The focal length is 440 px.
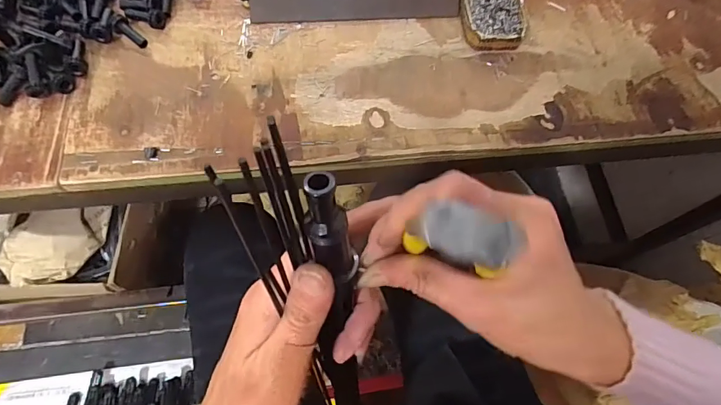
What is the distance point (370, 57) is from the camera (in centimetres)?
43.9

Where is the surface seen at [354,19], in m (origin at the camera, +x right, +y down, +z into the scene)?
(-0.006, -0.189, 0.448)

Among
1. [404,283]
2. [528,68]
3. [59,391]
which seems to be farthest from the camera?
[59,391]

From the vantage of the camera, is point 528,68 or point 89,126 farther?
point 528,68

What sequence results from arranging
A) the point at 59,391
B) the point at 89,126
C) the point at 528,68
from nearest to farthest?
the point at 89,126, the point at 528,68, the point at 59,391

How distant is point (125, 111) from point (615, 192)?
0.942 metres

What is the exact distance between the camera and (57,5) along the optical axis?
42.6cm

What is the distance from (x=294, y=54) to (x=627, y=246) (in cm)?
79.0

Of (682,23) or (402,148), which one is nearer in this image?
(402,148)

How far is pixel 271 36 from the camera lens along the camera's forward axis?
1.453 ft

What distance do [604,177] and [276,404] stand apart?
96.6 cm

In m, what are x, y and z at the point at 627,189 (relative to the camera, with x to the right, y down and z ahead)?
(0.559, -0.029, 0.902)

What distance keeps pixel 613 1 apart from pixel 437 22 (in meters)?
0.201

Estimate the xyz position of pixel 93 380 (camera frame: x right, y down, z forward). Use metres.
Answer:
(-0.570, 0.379, 0.956)

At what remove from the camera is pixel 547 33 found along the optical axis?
455 mm

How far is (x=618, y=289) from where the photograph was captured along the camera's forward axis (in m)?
0.561

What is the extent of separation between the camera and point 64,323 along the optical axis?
3.228ft

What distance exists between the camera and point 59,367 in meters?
0.976

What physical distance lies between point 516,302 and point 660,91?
0.354 m

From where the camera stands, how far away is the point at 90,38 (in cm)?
41.9

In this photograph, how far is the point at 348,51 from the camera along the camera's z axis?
0.439 m

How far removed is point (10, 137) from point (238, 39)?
0.715ft
